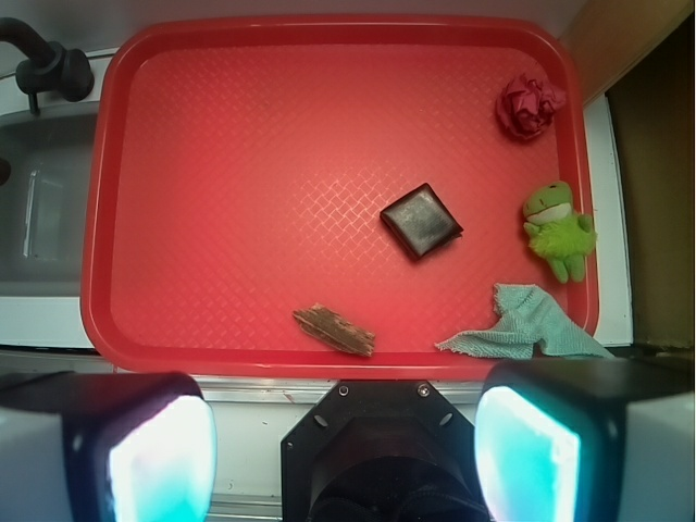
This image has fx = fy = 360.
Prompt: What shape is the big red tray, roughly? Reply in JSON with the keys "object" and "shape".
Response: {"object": "red tray", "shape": "rounded rectangle"}

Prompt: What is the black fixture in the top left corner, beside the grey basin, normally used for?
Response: Running water into the sink

Prompt: Calculate the distance from the plush toy @ (557, 228) to the blue cloth @ (522, 332). I need it in inches.
Response: 3.3

Prompt: Camera distance of the point at (258, 125)? I need it in inches.
Response: 12.4

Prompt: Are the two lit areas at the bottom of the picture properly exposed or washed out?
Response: Washed out

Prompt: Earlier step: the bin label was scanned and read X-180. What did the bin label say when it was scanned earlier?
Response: X-180

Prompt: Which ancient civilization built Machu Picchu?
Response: The Inca

